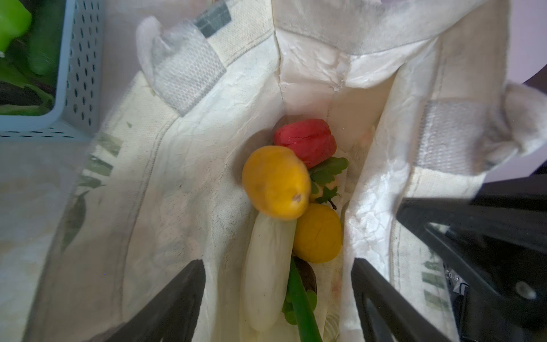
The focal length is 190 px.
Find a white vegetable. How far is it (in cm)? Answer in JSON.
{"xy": [266, 272], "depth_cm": 18.9}
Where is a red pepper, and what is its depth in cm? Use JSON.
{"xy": [306, 142], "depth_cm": 21.8}
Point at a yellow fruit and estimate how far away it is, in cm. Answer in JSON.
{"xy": [275, 183], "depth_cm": 16.8}
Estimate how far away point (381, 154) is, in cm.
12.4
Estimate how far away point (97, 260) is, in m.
0.088
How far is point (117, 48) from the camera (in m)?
0.244
